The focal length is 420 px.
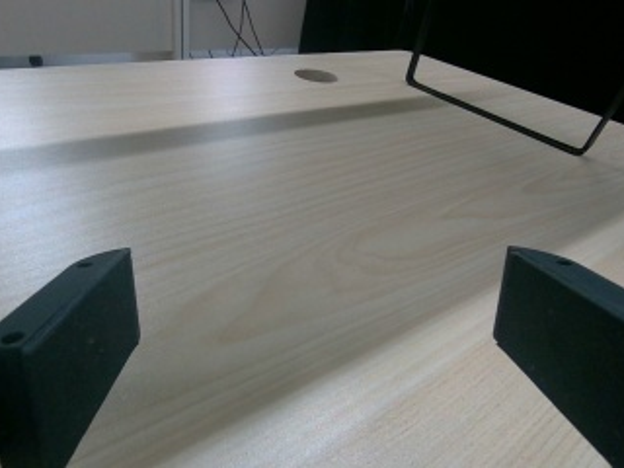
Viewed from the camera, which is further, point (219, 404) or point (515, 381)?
point (515, 381)

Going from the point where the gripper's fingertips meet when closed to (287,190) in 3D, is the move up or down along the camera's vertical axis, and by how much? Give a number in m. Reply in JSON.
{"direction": "up", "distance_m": 0.037}

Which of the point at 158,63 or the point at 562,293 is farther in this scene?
the point at 158,63

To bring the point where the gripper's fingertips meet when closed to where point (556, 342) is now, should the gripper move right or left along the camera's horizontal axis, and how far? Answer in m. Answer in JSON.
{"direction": "right", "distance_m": 0.042}

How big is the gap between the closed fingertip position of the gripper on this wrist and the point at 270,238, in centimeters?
13.2

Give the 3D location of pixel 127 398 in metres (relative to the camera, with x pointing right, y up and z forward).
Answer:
(-0.066, -0.059, 0.146)

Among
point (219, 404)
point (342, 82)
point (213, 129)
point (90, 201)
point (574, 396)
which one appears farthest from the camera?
point (342, 82)

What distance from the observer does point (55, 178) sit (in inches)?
10.08

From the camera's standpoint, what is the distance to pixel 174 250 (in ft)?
0.72

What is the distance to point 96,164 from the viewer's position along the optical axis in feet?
0.91

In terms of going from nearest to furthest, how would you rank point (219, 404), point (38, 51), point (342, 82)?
point (219, 404) → point (342, 82) → point (38, 51)

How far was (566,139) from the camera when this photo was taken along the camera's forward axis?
19.27 inches

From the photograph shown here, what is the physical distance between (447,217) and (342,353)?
0.504ft

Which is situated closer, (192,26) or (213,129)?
(213,129)

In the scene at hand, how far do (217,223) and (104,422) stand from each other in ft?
0.42

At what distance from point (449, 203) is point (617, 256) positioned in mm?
110

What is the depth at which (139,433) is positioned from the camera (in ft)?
0.45

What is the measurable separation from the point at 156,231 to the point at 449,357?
16.2 cm

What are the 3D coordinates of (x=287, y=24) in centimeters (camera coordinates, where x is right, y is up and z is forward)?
(-10.2, 85.4, 170.9)

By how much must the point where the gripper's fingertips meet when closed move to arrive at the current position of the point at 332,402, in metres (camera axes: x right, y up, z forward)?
(0.005, -0.058, 0.048)

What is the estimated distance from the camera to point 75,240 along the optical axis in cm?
21.1

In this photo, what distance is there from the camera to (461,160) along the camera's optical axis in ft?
1.27

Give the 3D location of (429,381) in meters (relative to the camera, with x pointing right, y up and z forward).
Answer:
(0.048, -0.061, 0.178)

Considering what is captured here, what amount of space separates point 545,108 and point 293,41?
4.550 ft

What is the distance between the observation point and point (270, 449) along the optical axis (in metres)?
0.14

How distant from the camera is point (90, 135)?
12.32 inches

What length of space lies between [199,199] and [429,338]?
15.7cm
